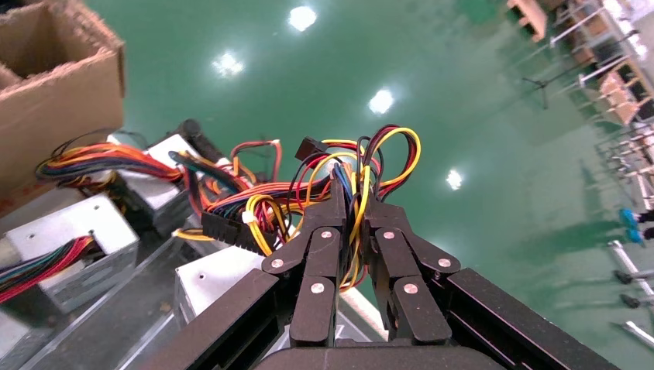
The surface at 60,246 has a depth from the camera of 28.5 centimetres.
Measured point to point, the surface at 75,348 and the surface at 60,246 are 20.7 centimetres apart.
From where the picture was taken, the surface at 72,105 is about 36.0 centimetres away.
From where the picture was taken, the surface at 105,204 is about 34.8 centimetres away.
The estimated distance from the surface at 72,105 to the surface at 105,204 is 11.4 centimetres.
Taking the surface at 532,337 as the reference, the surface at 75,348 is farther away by 33.4 centimetres.
